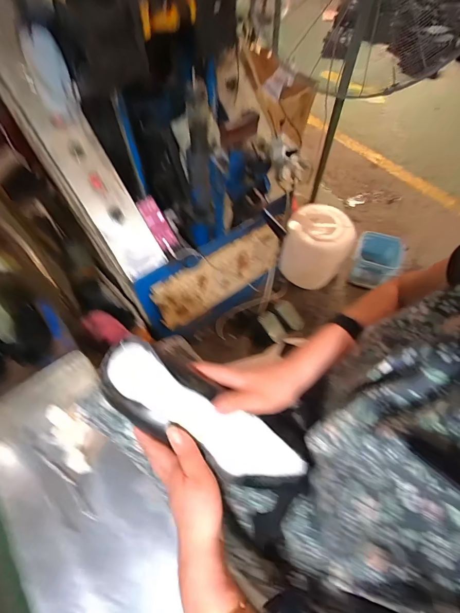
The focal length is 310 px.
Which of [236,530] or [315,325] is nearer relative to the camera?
[236,530]

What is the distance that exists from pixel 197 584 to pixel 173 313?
0.943m

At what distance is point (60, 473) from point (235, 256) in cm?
83.2

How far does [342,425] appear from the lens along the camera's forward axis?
0.273 m

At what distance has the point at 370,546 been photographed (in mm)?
221

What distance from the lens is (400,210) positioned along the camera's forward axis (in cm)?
193.3

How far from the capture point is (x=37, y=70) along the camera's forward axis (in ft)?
2.273

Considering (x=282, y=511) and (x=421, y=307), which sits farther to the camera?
(x=282, y=511)

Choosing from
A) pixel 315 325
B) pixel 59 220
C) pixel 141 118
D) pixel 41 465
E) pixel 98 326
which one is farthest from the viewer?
pixel 59 220

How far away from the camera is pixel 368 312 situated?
471mm

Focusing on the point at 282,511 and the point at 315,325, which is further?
the point at 315,325

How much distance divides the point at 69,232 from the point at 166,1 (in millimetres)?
1372

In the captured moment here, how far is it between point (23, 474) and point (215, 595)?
0.435m

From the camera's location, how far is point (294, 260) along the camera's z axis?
4.799 feet

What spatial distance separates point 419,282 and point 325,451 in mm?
279

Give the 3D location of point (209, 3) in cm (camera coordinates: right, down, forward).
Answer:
(-4.9, -71.1, 71.9)

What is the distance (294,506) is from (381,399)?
0.221m

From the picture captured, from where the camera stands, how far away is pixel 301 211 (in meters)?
1.444

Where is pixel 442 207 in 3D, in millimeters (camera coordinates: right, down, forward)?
(1379, -642, 1987)

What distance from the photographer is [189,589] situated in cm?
27.3

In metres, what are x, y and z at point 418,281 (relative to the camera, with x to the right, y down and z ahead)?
(0.266, -0.036, 0.433)

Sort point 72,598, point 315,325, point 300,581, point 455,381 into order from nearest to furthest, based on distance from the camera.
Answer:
point 455,381 < point 300,581 < point 72,598 < point 315,325

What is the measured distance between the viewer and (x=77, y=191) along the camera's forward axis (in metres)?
0.812
